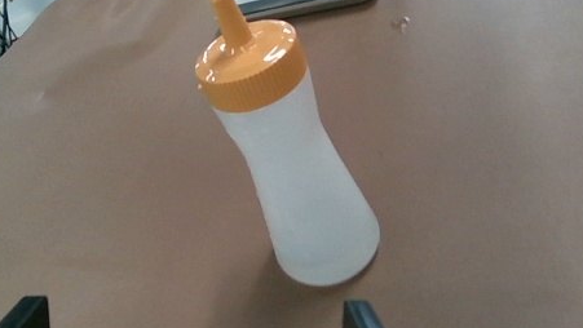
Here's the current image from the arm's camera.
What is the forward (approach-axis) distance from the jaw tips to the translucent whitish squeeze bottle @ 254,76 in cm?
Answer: 7.2
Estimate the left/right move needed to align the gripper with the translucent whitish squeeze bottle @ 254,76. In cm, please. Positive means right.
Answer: 2.1
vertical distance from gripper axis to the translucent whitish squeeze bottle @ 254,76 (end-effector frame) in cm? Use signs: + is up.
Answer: 7.5
